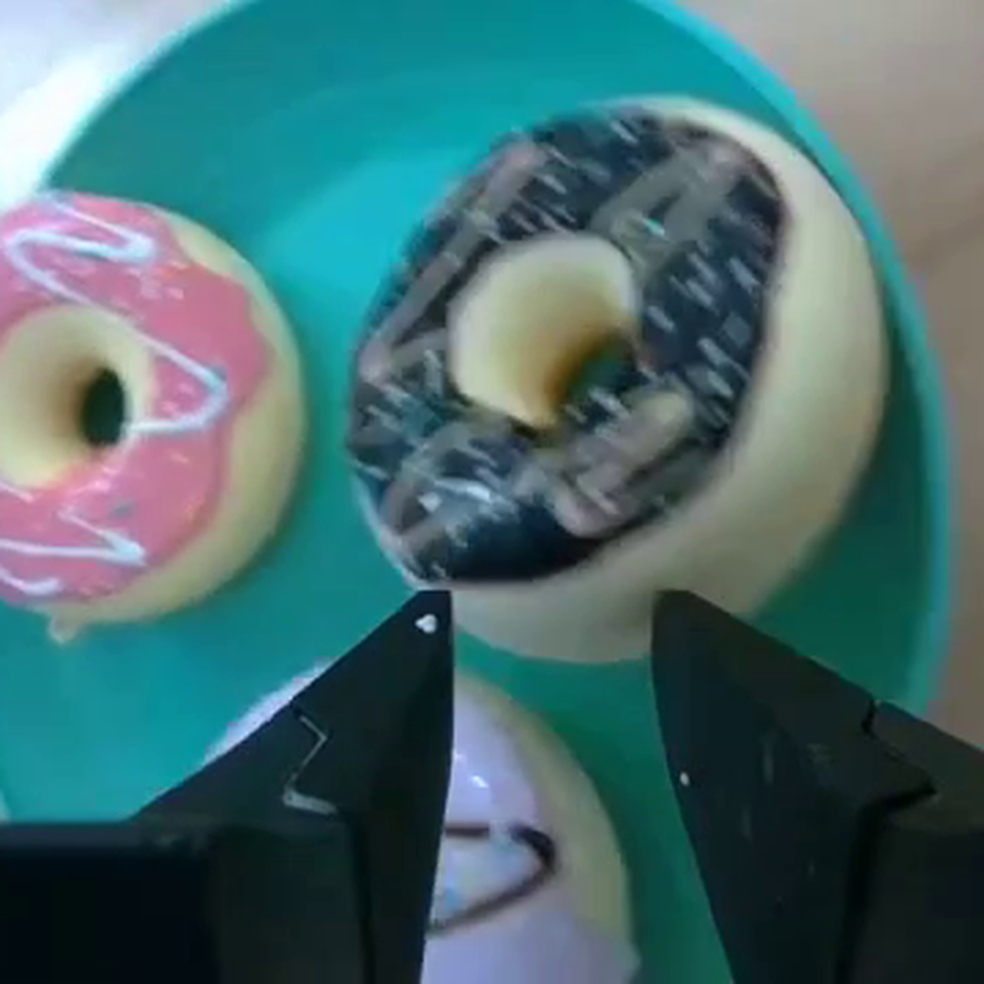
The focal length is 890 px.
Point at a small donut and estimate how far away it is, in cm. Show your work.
Position in the image: (97, 304)
Opposite edges: (2, 596), (196, 225)
Size in pixels = √((196 - 2)² + (596 - 225)²) = 419 px
Physical size ≈ 7.8 cm
Depth = focal length · physical size / size in pixels = 890 · 7.8 / 419 = 16.6 cm
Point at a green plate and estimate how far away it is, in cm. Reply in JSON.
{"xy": [304, 121], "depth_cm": 17.7}
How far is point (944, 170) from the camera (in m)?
0.138
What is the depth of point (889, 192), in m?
0.141
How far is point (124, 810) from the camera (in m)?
0.189
